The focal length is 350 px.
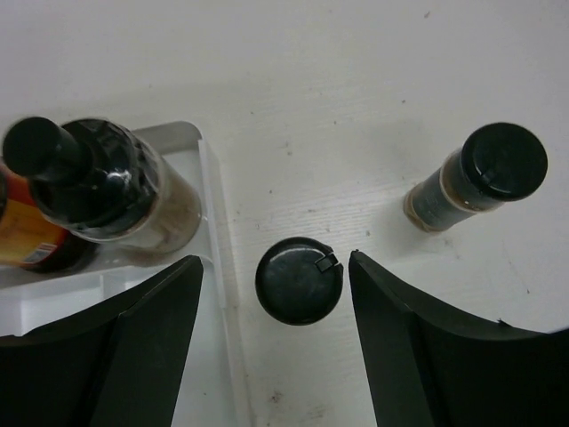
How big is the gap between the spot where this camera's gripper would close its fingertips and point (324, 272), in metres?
0.026

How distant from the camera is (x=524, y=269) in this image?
26.2 centimetres

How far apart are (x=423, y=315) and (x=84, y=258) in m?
0.252

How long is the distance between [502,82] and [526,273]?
162 mm

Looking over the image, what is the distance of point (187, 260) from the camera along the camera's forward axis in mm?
135

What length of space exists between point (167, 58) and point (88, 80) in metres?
0.072

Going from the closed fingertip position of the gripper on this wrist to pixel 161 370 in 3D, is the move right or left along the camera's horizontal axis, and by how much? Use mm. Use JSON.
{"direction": "left", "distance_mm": 32}

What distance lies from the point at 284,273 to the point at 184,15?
0.909ft

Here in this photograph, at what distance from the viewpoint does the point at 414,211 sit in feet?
0.848

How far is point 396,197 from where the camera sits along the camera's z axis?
0.907 ft

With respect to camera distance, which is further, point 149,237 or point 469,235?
point 469,235

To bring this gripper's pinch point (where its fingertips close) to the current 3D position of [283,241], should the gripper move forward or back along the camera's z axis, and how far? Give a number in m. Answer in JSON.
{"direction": "forward", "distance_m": 0.019}

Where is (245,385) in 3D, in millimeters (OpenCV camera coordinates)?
(-28, 120, 246)

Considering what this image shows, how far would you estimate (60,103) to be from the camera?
300mm

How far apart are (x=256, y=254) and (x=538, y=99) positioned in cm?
27.0

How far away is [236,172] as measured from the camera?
11.15 inches

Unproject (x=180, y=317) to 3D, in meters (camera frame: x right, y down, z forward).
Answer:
(-0.036, 0.035, 0.120)

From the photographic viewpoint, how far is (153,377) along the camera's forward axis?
0.316 ft

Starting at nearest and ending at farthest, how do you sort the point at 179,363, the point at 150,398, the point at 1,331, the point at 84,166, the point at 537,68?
1. the point at 150,398
2. the point at 179,363
3. the point at 84,166
4. the point at 1,331
5. the point at 537,68

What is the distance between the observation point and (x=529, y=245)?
0.266 meters

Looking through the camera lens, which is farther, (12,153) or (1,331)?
(1,331)

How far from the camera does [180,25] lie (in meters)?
0.315

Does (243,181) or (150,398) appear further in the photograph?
(243,181)

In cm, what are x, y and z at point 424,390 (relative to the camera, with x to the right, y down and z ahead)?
(2.8, 3.5, 7.0)

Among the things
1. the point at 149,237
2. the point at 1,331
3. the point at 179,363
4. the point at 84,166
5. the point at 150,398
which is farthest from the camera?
the point at 1,331

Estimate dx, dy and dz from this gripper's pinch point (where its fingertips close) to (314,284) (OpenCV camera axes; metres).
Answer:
(0.018, 0.012, 0.011)

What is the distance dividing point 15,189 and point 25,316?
123mm
